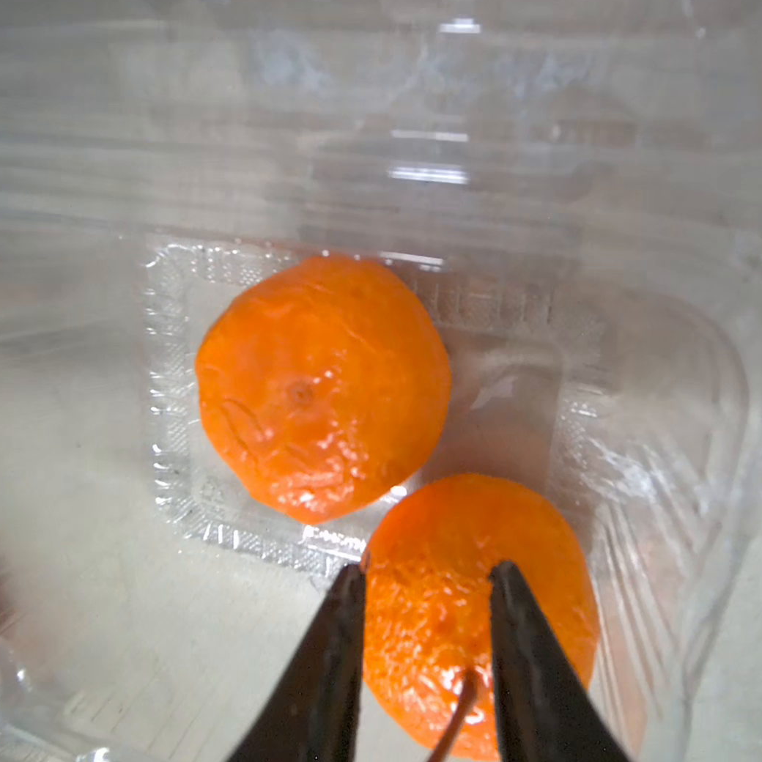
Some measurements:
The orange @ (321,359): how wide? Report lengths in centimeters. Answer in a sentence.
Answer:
A gripper closing on the orange @ (321,359) needs an opening of about 5.6 cm.
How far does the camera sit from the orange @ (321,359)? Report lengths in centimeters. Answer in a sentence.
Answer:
The distance between the camera and the orange @ (321,359) comes out to 10.5 cm.
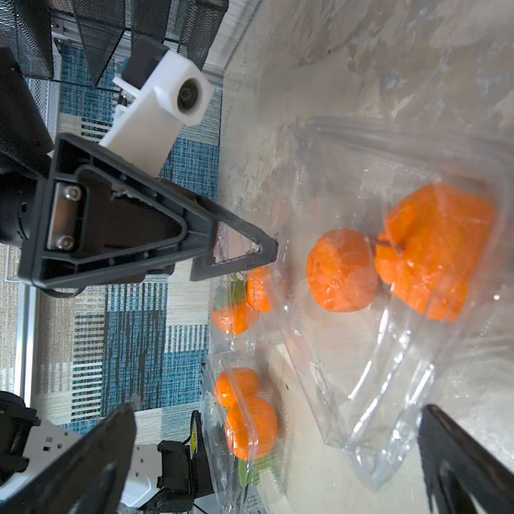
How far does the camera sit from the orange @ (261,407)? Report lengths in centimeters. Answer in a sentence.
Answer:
The distance between the camera and the orange @ (261,407) comes out to 34.5 cm.
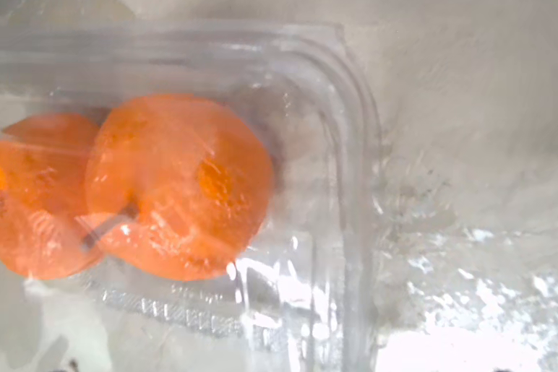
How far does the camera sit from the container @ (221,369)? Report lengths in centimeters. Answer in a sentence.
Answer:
The distance between the camera and the container @ (221,369) comes out to 20.0 cm.
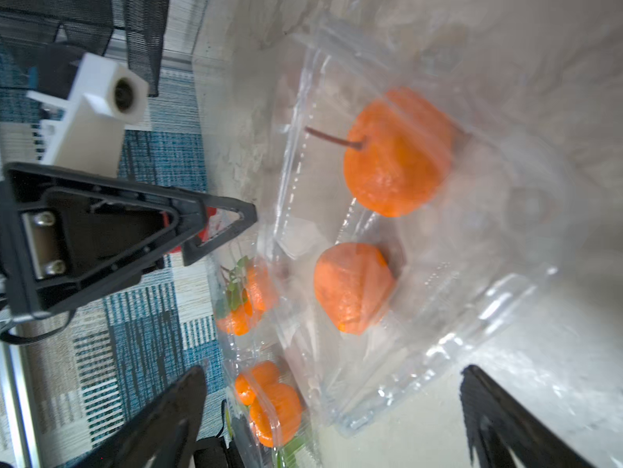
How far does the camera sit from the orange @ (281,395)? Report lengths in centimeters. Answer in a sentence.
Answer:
The distance between the camera and the orange @ (281,395) comes out to 33.0 cm.
